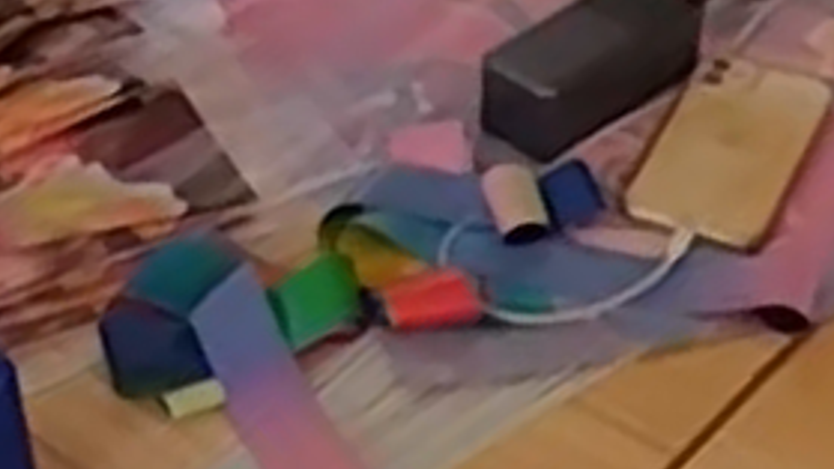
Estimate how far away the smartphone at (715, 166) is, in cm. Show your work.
Edges: (765, 65), (682, 232)
Real size across the view ≈ 10.1 cm
Size in pixels = √((765 − 682)² + (232 − 65)²) = 186 px
Focal length ≈ 1940 px
Distance = focal length × real size ÷ size in pixels = 1940 × 10.1 ÷ 186 = 105.3 cm
